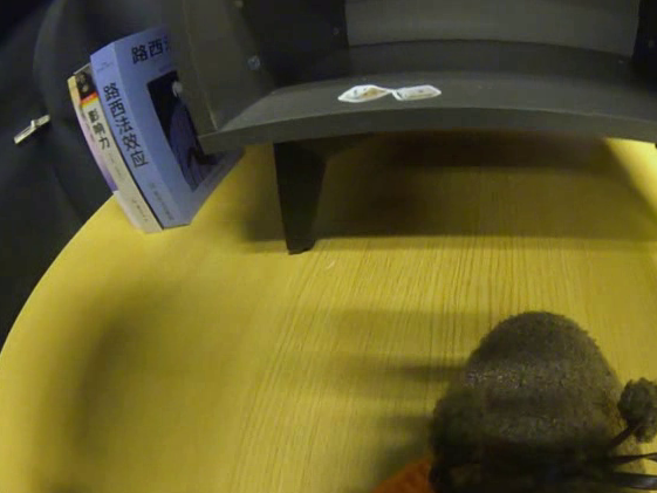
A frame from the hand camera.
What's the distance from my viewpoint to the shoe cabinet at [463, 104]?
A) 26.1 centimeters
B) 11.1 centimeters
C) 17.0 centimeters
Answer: C)
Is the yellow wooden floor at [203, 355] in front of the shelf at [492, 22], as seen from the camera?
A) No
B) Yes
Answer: B)
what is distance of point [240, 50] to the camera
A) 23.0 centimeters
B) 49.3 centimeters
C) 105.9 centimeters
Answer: A)
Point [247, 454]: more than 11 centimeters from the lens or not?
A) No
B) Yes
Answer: B)
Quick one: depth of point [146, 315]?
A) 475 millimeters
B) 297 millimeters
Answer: B)
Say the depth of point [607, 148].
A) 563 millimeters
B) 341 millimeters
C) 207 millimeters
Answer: B)
